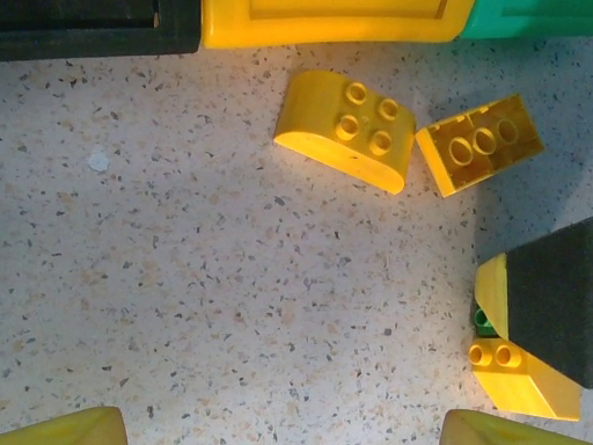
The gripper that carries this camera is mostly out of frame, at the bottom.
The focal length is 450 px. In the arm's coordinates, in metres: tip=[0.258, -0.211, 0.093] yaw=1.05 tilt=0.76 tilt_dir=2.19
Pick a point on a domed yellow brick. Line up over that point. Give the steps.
Domed yellow brick: at (345, 130)
Spot straight below the gripper: (202, 400)
Offset right in the picture ≈ 0.051 m
Offset up in the picture ≈ 0.106 m
Picture right, in the arm's axes = (cos(yaw), sin(yaw)) = (cos(1.05), sin(1.05)) = (0.498, 0.867)
Picture up, in the arm's axes = (-sin(yaw), cos(yaw)) = (-0.867, 0.498)
Move = offset right × picture right + offset up × picture up = 0.051 × (0.498, 0.867) + 0.106 × (-0.867, 0.498) = (-0.067, 0.097) m
Target = tip + move = (0.258, -0.211) + (-0.067, 0.097) = (0.191, -0.114) m
Distance to move = √((-0.067)² + 0.097²) = 0.118 m
Lined up to begin with (within 0.02 m)? 0.118 ≥ 0.02, so no
